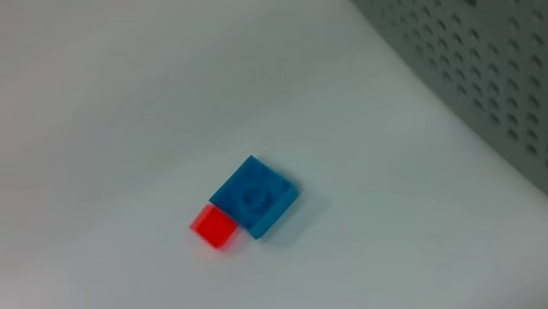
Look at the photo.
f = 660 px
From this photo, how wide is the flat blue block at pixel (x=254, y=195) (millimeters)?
It's about 34 mm across.
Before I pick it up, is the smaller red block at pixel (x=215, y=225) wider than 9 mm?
yes
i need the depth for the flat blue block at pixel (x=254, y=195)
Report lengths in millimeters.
Somewhere near 326 mm.
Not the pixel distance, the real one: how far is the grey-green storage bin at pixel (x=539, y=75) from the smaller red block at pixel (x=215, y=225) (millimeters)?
Close to 167 mm.
